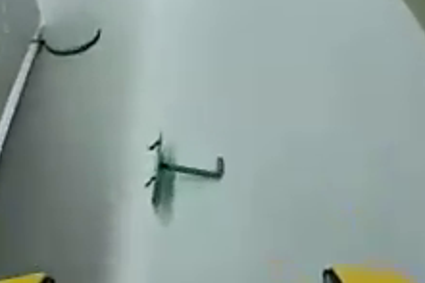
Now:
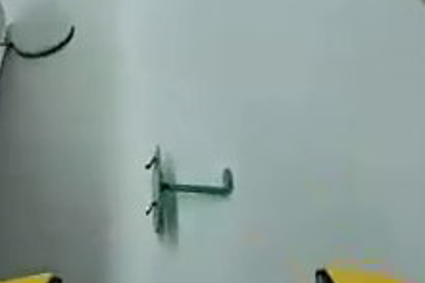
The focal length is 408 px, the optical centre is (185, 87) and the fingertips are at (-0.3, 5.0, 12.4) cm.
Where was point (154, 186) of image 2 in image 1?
[154, 163]
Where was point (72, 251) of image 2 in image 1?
[79, 247]
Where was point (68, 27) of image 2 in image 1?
[95, 30]
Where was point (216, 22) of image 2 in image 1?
[230, 34]
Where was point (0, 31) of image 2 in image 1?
[34, 31]
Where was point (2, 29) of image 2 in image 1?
[36, 29]
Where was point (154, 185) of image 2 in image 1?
[155, 163]
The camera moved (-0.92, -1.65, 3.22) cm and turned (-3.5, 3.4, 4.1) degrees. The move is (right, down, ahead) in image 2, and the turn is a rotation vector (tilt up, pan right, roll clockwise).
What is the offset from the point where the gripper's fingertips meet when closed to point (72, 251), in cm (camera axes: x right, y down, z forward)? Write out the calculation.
In image 1: (79, 247)
Lens distortion: too large to triangulate
Depth ≈ 19.3 cm
Right of the camera ≈ -5.8 cm
Down from the camera ≈ 8.5 cm
Offset = (right, down, depth) − fingertips = (-5.8, 8.5, 19.3) − (-0.3, 5.0, 12.4) = (-5.5, 3.5, 6.9) cm
Would the fingertips close on that exact spot? no
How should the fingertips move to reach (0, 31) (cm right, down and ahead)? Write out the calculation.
In image 1: (34, 31)
Lens distortion: large, but it has little effect on this depth
With the camera's turn undone = (34, 31) rotated by (3.5, -3.4, -4.1) degrees = (0, 16)
Disparity in y = 16 − 31 = -15 px
Pixels from centre = 16 − 87 = -71 px
Depth = (focal length × move down − pixels from centre × move ahead) / disparity = (408 × (-1.65) − (-71) × 3.22) / (-15) = (-673.2 − (-228.62)) / (-15) = -444.58 / (-15) = 29.6 cm
Right of the camera ≈ -14.5 cm
Down from the camera ≈ -4.4 cm
Offset = (right, down, depth) − fingertips = (-14.5, -4.4, 29.6) − (-0.3, 5.0, 12.4) = (-14.2, -9.4, 17.2) cm
Would the fingertips close on that exact spot? no
